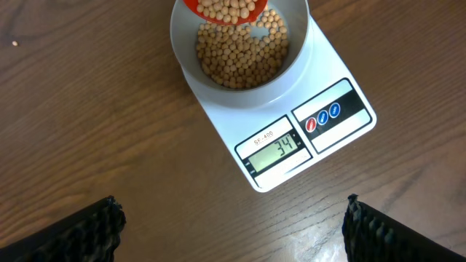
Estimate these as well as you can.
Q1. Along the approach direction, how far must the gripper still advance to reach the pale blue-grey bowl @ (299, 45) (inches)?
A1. Approximately 6in.

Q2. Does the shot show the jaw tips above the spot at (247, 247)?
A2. Yes.

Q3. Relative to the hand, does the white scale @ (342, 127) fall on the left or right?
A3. I'm going with right.

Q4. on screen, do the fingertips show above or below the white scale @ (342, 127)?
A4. In the photo, the fingertips are below the white scale @ (342, 127).

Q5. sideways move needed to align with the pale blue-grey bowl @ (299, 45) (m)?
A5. About 0.06m to the right.

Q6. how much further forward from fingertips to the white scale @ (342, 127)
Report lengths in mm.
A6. 155mm forward.

